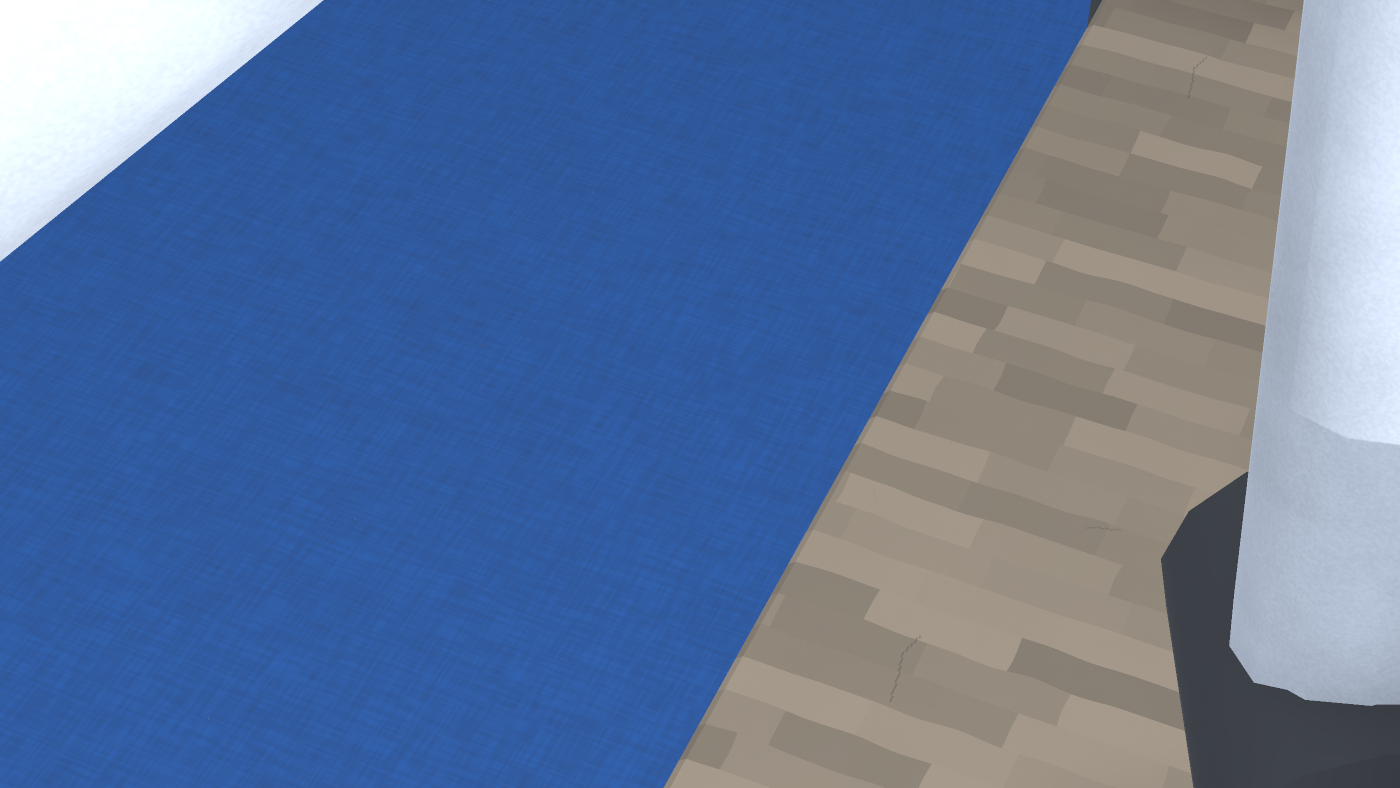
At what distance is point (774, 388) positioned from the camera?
1998 millimetres

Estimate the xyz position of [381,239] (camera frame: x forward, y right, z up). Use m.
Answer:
(2.115, -0.266, 0.129)

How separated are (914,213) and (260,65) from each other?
1.999 ft

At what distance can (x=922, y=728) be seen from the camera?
24.17 inches

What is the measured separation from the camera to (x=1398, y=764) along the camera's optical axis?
1.412ft

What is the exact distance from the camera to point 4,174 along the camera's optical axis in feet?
0.813

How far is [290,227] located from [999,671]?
5.148 feet

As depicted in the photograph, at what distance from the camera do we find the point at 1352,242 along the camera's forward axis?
0.371 m

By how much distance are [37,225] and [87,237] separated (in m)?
1.905

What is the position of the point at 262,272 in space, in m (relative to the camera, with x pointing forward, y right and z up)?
(2.085, -0.361, 0.100)

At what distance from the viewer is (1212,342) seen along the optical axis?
71.1cm

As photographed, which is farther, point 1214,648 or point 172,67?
point 1214,648

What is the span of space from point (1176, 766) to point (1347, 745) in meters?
0.176

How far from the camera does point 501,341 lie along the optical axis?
6.664 feet

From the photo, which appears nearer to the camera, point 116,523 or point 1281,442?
point 1281,442

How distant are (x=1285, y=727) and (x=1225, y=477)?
23.8 centimetres

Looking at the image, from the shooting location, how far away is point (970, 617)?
0.639 metres

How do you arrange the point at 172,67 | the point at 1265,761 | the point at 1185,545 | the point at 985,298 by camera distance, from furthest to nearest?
the point at 985,298 > the point at 1185,545 > the point at 1265,761 > the point at 172,67

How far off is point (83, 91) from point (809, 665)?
40.4 centimetres

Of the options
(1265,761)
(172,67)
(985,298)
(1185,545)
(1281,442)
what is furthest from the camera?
(985,298)

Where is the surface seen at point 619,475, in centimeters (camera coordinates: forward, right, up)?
(193.0, -6.1, -6.2)

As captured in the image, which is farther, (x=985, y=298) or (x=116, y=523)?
(x=116, y=523)

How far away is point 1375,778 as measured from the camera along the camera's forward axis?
1.422 feet
